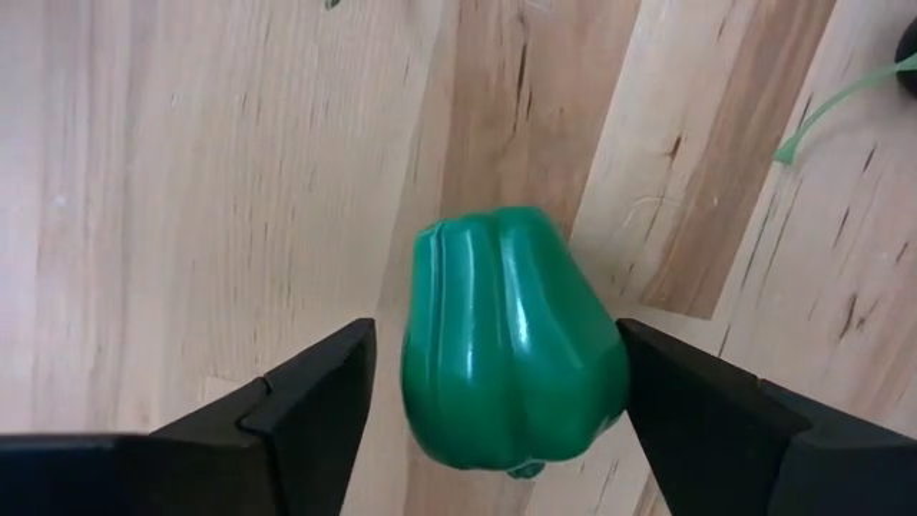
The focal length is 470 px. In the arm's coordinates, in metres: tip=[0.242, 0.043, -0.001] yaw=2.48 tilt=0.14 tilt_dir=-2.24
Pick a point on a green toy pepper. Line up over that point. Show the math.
Green toy pepper: at (509, 351)
Spot straight below the gripper: (504, 343)
Gap right in the image ≈ -0.002 m
Gap up in the image ≈ 0.009 m
Image right, in the arm's axes = (cos(yaw), sin(yaw)) = (cos(2.48), sin(2.48)) = (-0.789, 0.614)
Image up, in the arm's axes = (-sin(yaw), cos(yaw)) = (-0.614, -0.789)
Move = gap right × image right + gap up × image up = -0.002 × (-0.789, 0.614) + 0.009 × (-0.614, -0.789) = (-0.004, -0.008) m
New position = tip + move = (0.242, 0.043) + (-0.004, -0.008) = (0.238, 0.035) m
Length of the move = √((-0.004)² + (-0.008)²) = 0.009 m
Already lined up (within 0.02 m)? 0.009 < 0.02, so yes
